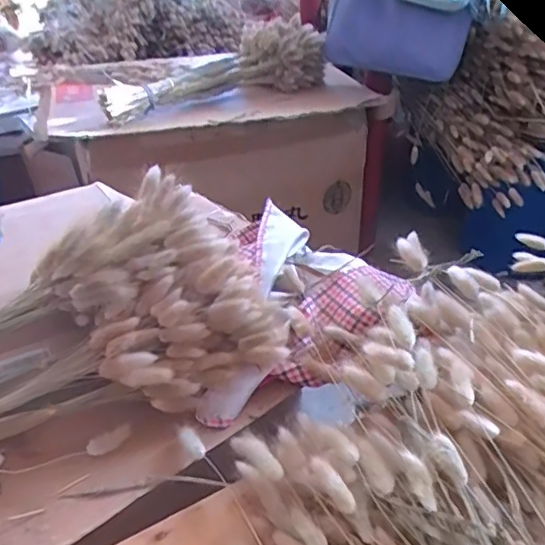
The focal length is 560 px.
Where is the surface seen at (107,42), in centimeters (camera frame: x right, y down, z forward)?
(-42.3, -59.1, 144.4)

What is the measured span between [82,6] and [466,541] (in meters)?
1.672

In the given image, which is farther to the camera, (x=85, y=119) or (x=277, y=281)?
(x=85, y=119)

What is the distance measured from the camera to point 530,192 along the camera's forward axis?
1.264 metres

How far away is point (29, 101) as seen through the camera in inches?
52.99

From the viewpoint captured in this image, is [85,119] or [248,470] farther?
[85,119]

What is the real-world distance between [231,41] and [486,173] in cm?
88.5

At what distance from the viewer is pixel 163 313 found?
494 mm

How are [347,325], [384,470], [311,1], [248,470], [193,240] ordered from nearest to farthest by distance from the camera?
[384,470] → [248,470] → [193,240] → [347,325] → [311,1]

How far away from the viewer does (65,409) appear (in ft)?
1.775

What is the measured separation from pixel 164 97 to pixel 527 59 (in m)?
0.768

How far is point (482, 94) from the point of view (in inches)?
51.46

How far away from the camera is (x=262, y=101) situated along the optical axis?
125.7 cm

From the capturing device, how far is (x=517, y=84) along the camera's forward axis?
1212 mm

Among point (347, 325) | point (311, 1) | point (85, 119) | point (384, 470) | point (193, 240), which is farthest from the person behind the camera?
point (311, 1)

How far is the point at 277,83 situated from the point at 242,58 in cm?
10.0

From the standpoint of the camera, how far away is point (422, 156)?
4.774 feet

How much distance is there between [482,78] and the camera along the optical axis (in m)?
1.293

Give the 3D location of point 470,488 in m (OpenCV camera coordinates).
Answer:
(0.146, 0.160, 0.416)

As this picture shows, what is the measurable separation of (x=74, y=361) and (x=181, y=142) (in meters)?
0.789

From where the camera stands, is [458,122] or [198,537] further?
[458,122]

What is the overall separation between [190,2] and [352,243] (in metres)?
0.855

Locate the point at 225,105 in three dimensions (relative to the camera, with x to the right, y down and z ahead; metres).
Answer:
(-0.104, -0.371, 1.251)
